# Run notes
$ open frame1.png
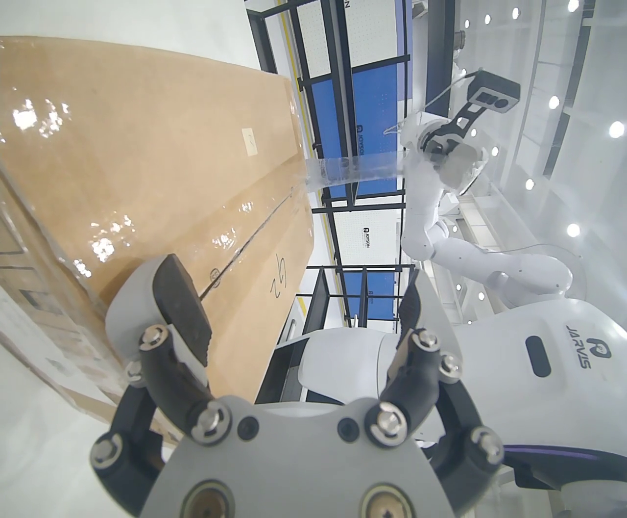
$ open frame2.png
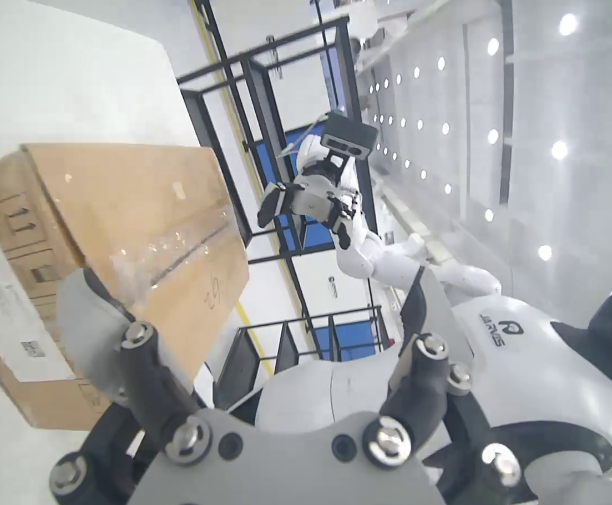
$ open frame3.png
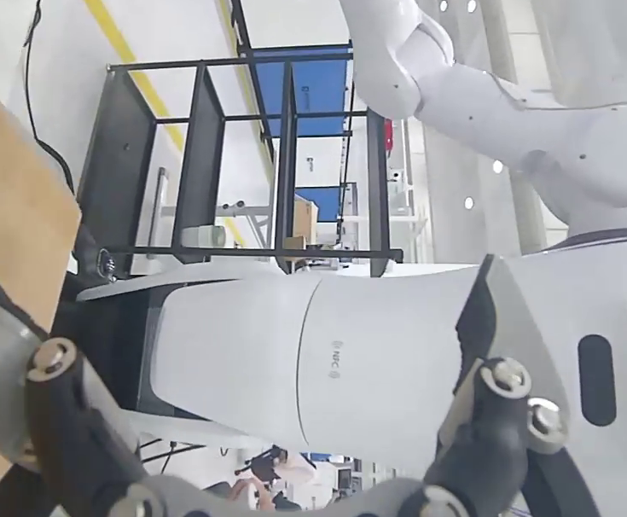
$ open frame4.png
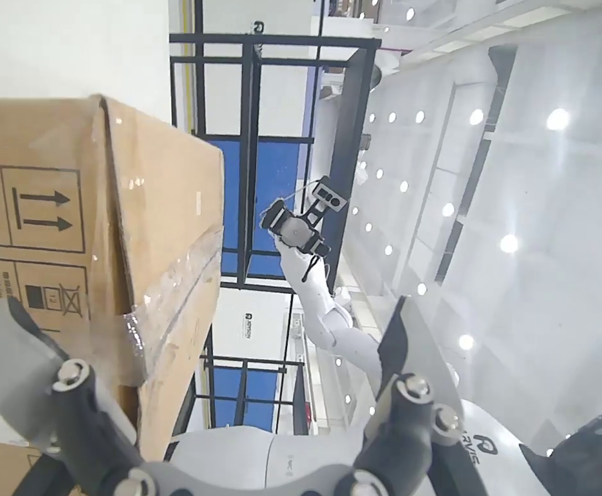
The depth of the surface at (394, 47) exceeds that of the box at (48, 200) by four hundred eighty-four centimetres.
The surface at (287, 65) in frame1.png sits two hundred thirty-two centimetres from the camera.
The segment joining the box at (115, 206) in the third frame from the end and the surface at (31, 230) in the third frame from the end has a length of six centimetres.
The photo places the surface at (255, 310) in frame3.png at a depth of forty-seven centimetres.
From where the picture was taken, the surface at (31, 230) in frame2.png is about sixteen centimetres away.
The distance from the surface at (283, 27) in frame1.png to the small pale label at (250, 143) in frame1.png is two hundred ninety-eight centimetres.
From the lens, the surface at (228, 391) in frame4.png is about three hundred forty-seven centimetres away.
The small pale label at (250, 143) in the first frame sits nineteen centimetres from the camera.
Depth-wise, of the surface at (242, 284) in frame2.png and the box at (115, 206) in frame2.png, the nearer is the box at (115, 206) in frame2.png.
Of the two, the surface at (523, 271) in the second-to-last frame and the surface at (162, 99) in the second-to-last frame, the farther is the surface at (162, 99) in the second-to-last frame.
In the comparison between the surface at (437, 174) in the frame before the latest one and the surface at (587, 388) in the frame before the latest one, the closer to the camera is the surface at (587, 388) in the frame before the latest one.
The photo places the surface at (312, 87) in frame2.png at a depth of two hundred seventy-five centimetres.
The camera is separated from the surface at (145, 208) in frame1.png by ten centimetres.
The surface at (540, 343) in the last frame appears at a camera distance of three hundred ninety-six centimetres.
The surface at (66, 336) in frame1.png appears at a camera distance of ten centimetres.
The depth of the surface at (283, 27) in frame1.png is two hundred eighteen centimetres.
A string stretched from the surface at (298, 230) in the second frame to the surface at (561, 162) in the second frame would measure four hundred thirty-eight centimetres.
